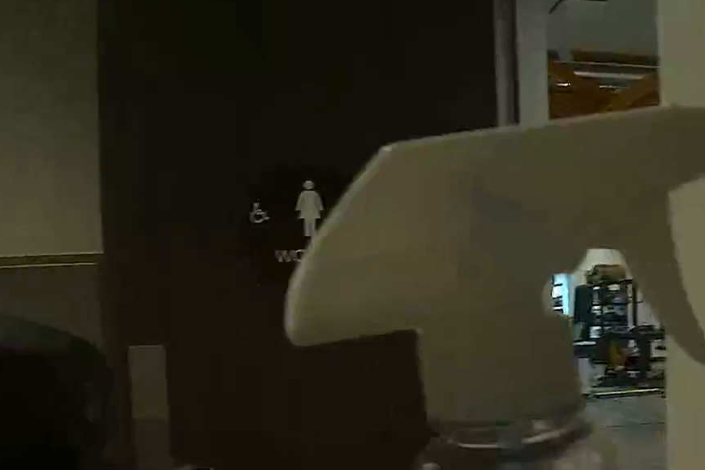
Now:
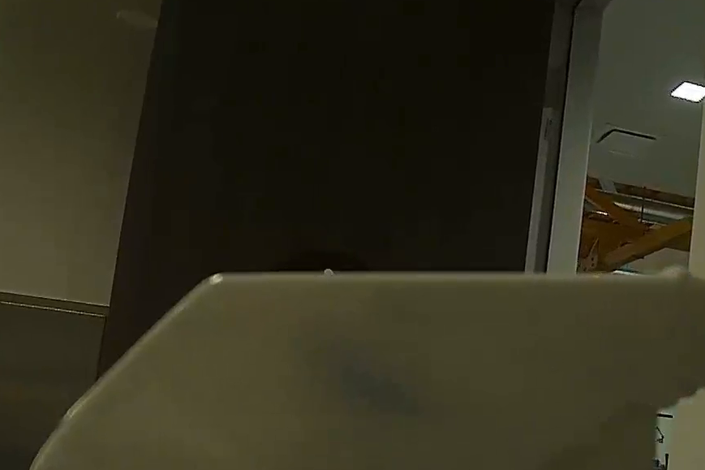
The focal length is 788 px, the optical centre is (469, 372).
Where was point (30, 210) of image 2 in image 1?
[4, 173]
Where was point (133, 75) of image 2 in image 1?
[79, 21]
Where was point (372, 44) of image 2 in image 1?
out of view
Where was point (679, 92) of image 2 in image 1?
out of view
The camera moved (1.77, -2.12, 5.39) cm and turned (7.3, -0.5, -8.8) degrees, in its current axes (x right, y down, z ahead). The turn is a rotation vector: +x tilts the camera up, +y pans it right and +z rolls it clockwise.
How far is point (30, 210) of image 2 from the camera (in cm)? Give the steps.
Same point in image 1: (4, 173)
Lens distortion: too large to triangulate
Depth by eye ≈ 178.5 cm
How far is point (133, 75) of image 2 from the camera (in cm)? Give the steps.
Same point in image 1: (79, 21)
Lens distortion: too large to triangulate
Depth by eye ≈ 181.9 cm
